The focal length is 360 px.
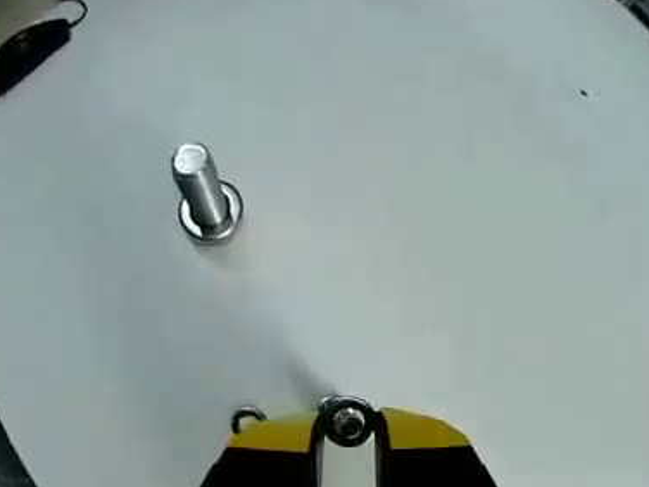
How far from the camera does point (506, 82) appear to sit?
0.284 meters

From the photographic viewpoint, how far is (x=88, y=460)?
150mm

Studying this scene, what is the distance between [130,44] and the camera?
0.260 meters

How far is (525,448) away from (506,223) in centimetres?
15.0

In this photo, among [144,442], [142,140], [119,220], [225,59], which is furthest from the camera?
[225,59]

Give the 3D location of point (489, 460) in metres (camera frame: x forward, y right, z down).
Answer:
(0.172, 0.097, 0.127)

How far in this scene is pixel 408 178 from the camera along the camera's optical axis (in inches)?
9.11

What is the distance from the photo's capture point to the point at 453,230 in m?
0.221

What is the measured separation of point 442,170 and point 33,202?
293 millimetres

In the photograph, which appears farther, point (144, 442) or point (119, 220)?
point (119, 220)

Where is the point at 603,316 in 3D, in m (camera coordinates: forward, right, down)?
(0.212, 0.209, 0.054)

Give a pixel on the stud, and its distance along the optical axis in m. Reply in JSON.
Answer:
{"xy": [202, 192], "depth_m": 0.159}

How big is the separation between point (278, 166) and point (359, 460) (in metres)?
0.178

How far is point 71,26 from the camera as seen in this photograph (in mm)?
271

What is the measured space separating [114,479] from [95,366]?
6.7cm

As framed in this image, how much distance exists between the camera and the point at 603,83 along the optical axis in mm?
323

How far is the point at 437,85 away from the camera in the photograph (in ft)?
0.880

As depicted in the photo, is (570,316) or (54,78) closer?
(570,316)
